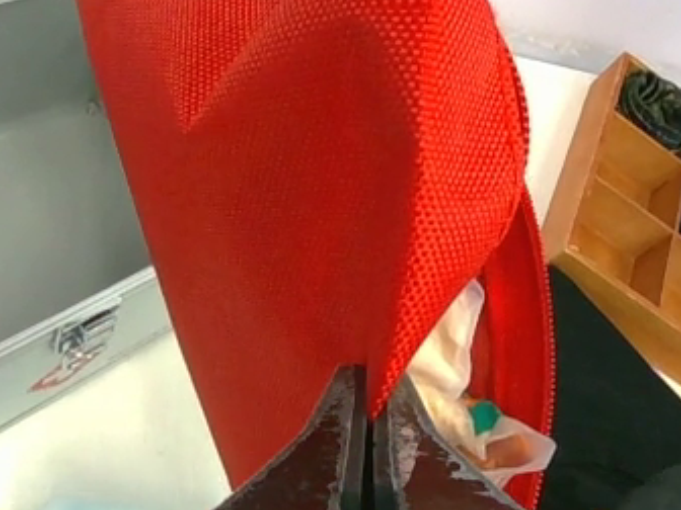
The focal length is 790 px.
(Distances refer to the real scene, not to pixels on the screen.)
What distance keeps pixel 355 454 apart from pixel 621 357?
0.503 metres

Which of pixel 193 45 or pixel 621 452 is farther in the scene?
pixel 621 452

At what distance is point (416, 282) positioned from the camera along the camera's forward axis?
122 millimetres

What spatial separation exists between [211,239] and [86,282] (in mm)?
300

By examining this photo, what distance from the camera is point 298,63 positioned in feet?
0.425

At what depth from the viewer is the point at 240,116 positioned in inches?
5.76

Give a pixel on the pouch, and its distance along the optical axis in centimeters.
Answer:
[331, 142], 13.0 centimeters

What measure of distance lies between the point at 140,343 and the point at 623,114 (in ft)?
1.507

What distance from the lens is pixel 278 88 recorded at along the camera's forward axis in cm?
13.5

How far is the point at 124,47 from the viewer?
0.176m

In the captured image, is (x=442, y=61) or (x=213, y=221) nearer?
(x=442, y=61)

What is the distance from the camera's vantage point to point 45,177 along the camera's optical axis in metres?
0.467

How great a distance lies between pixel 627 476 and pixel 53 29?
43.3 cm

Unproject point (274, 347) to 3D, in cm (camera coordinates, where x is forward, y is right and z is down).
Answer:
(16.3, -1.3, 1.9)

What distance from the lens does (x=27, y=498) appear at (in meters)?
0.384

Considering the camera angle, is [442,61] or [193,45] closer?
[442,61]

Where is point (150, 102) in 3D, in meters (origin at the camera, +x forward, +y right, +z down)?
(0.171, -0.040, -0.032)

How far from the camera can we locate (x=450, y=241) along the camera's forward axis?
0.123m
